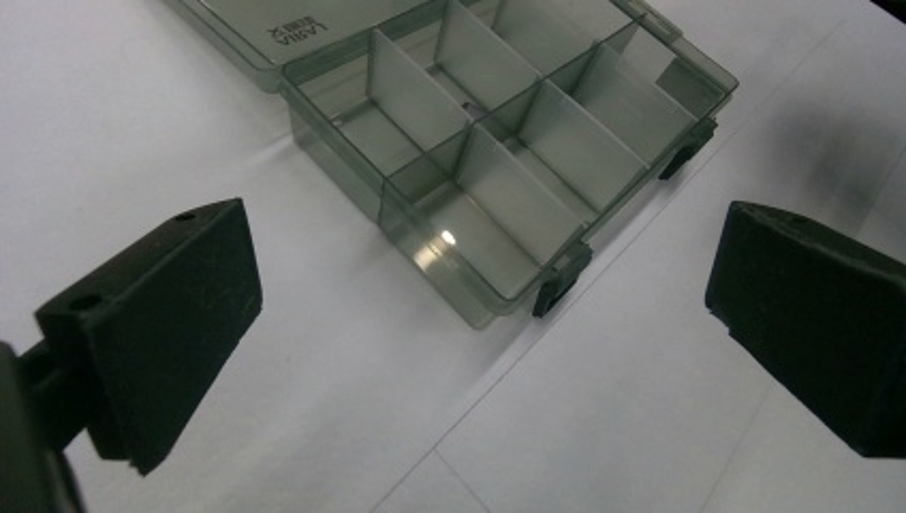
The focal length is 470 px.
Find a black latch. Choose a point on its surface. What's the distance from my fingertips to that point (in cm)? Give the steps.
Where the fingertips would meet: at (473, 236), depth ≈ 10.8 cm
Black latch: at (573, 261), depth ≈ 18.0 cm
Ahead = object depth - fingertip depth = 18.0 - 10.8 = 7.2 cm
Right of the fingertips ≈ 4.2 cm
Down from the fingertips ≈ 0.7 cm
Total distance = sqrt(ahead^2 + right^2 + down^2) = sqrt(7.2^2 + 4.2^2 + 0.7^2) = 8.4 cm
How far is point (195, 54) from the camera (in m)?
0.227
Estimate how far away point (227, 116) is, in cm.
21.5
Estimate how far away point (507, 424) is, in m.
0.181
